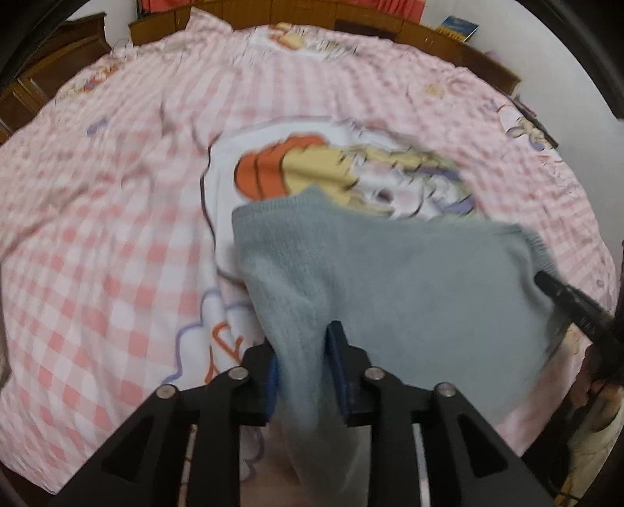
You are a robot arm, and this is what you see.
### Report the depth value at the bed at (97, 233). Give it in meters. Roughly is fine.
0.17 meters

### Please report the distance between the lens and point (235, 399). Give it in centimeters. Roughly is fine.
7 centimeters

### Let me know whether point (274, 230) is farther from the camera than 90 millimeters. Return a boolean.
True

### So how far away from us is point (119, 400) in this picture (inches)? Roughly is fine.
4 inches

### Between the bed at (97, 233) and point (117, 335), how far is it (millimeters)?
115 millimeters

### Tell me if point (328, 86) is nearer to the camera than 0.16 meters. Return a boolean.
False

